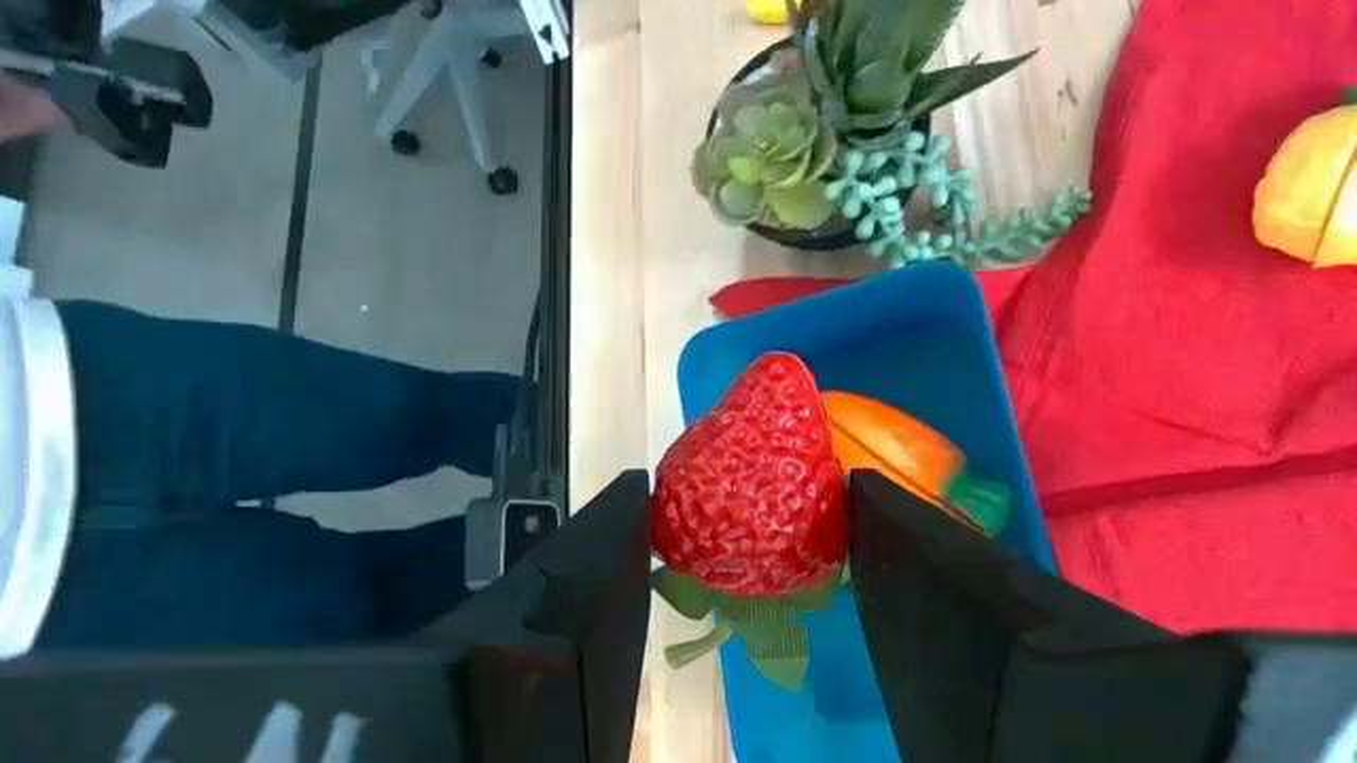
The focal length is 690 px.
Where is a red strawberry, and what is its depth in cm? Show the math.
Position in the image: (751, 497)
Endpoints: (719, 404), (771, 596)
Size in the image = sqrt((771 - 719)**2 + (596 - 404)**2) = 199 px
True size ~ 2.8 cm
Distance = focal length * true size / size in the image = 690 * 2.8 / 199 = 9.7 cm
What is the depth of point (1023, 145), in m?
0.323
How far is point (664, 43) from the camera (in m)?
0.426
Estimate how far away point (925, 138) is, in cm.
28.3
